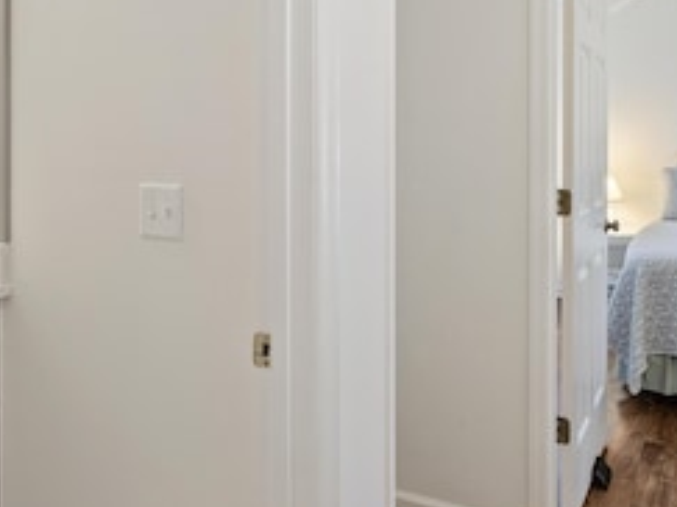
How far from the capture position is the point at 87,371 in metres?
1.78

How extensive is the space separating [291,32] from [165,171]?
52 centimetres

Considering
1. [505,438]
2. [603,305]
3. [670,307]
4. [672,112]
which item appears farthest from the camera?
[672,112]

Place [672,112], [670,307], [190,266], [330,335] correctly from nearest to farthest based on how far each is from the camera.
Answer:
1. [330,335]
2. [190,266]
3. [670,307]
4. [672,112]

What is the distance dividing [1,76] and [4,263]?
0.46 meters

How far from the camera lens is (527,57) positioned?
2.21m

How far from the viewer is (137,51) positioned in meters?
1.60

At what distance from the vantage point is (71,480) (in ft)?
6.04

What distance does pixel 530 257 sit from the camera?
2.28 metres

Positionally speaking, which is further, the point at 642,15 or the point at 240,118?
the point at 642,15

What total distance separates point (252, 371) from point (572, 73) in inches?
57.5

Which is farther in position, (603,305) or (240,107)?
(603,305)

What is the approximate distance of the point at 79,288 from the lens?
1767 mm

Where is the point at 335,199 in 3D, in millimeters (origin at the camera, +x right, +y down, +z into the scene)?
(-3, -98, 1263)

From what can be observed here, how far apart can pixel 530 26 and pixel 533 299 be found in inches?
32.9

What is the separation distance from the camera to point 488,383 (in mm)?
2390

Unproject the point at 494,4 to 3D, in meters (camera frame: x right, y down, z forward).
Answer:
(0.49, -0.79, 2.24)

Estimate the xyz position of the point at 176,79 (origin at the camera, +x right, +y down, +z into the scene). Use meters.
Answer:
(-0.34, -0.37, 1.55)

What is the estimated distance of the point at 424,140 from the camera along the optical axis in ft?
7.95

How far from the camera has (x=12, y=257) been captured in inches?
74.5

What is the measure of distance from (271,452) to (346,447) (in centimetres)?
13

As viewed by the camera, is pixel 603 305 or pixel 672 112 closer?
pixel 603 305

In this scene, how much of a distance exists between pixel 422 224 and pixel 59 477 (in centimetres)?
127
